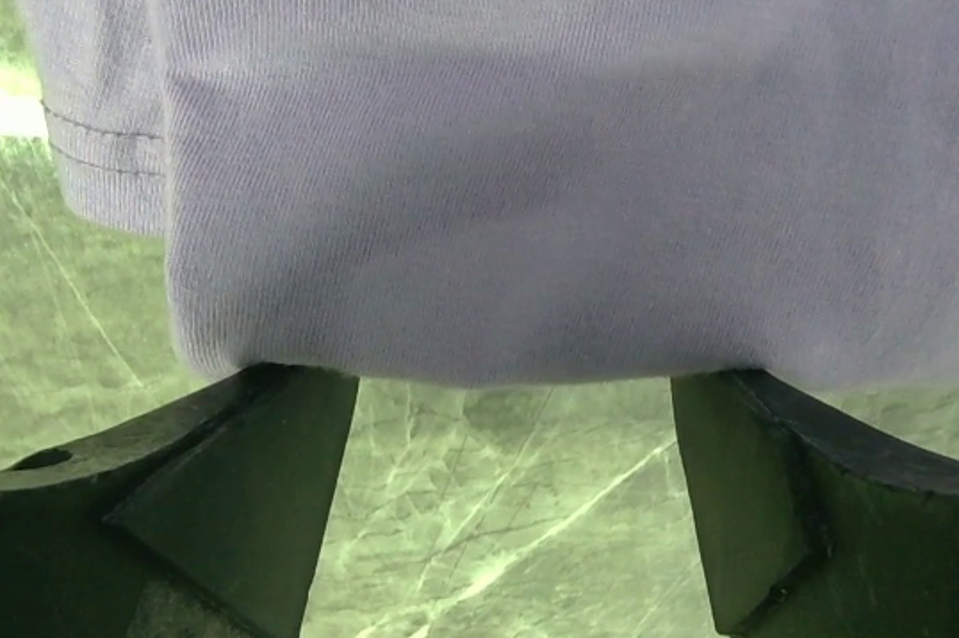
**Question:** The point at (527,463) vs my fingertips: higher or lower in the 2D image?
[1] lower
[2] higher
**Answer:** [1]

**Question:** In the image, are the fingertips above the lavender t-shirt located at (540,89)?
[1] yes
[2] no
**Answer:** [2]

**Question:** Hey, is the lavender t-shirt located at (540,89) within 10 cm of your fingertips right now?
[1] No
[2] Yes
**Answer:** [2]

